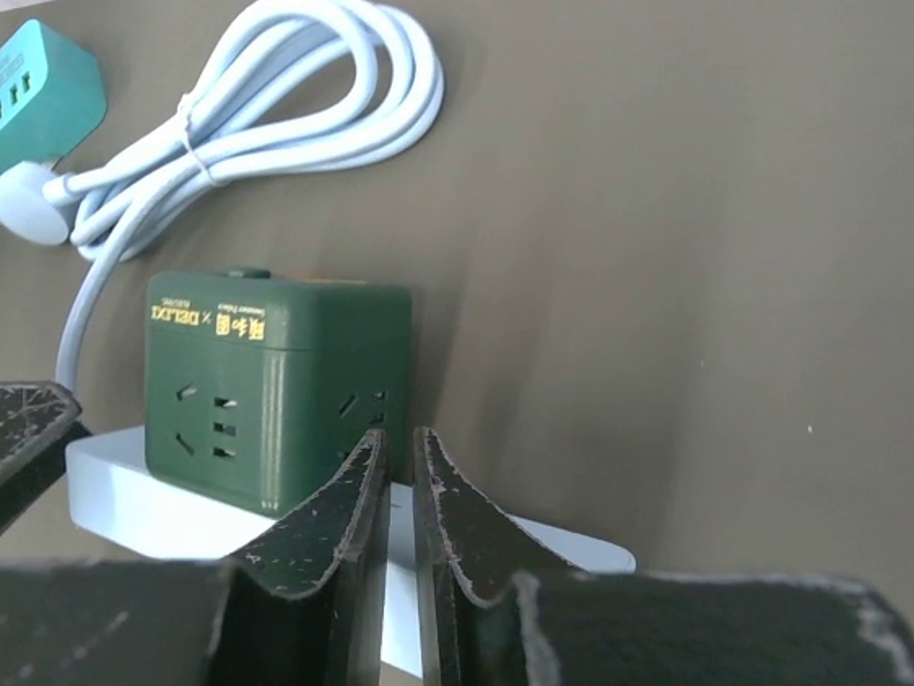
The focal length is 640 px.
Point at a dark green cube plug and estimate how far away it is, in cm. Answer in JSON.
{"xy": [272, 371], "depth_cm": 14.7}
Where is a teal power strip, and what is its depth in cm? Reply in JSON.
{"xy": [39, 98], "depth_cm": 28.8}
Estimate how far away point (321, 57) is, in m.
0.220
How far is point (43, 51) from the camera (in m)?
0.290
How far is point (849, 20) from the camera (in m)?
0.164
